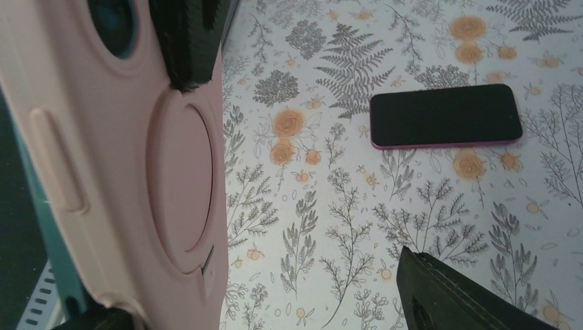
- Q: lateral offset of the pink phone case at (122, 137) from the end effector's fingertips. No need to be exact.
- Looks like 3 cm left.
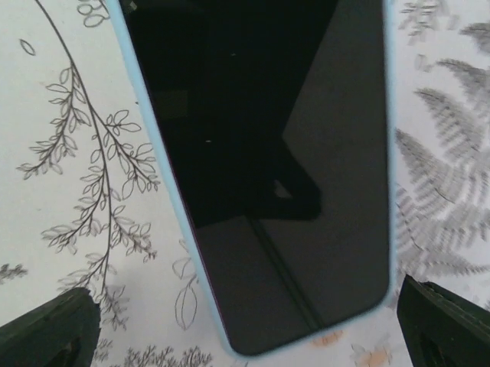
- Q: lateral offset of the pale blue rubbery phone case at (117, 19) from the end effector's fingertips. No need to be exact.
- Looks like 4 cm left.
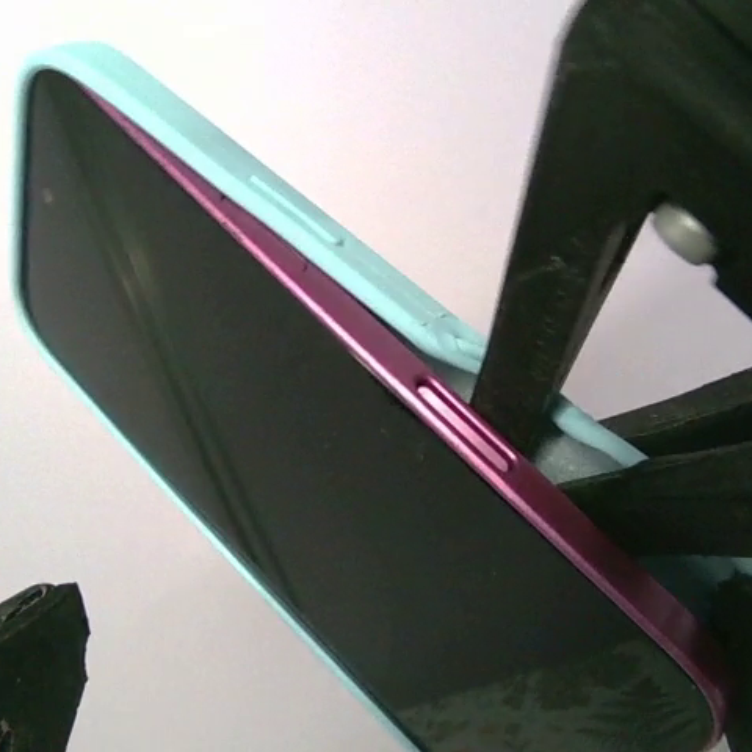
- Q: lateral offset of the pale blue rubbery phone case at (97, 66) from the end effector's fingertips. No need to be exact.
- Looks like 5 cm left.
